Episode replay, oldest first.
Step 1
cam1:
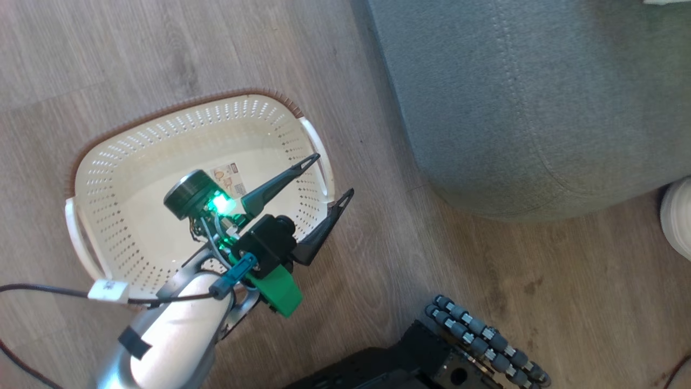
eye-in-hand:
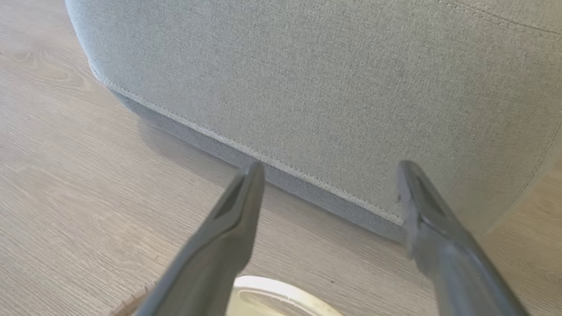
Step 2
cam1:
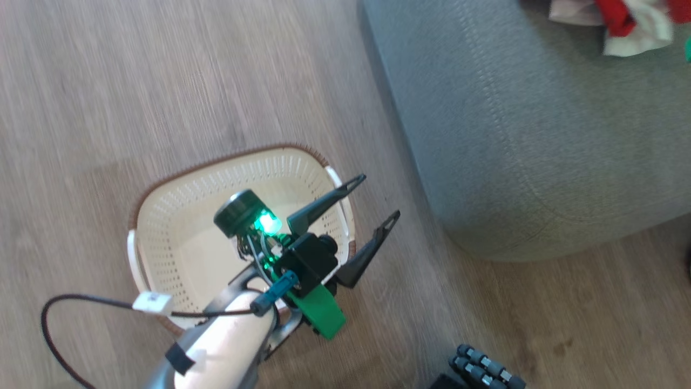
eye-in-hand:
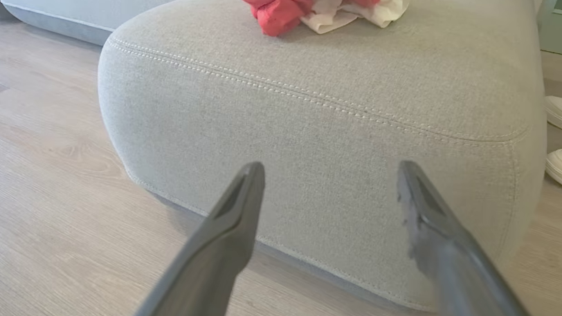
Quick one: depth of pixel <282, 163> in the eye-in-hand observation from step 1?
38.1 cm.
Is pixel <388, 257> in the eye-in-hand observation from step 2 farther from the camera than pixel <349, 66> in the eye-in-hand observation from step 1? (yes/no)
Yes.
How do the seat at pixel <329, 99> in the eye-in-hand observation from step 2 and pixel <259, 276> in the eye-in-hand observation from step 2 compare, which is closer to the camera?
The seat at pixel <329, 99> in the eye-in-hand observation from step 2.
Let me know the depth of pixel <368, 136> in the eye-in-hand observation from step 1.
29.2 cm.
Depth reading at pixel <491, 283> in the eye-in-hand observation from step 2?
6.1 cm.
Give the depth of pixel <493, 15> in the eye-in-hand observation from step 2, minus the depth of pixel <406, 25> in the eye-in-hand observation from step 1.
18.8 cm.
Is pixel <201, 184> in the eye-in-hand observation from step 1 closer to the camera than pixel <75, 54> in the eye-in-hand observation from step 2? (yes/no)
Yes.
